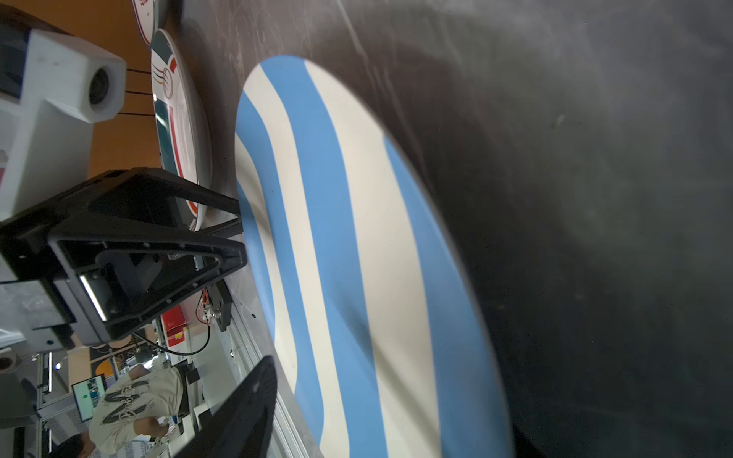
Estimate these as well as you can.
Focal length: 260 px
1. What's the lateral misalignment of the blue-and-white striped plate located at (375, 321) relative to the jaws?
right by 0.2 inches
2. In the wrist cam view, is the blue-and-white striped plate located at (375, 321) up or down from where the gripper points, and by how much?
up by 0.6 inches
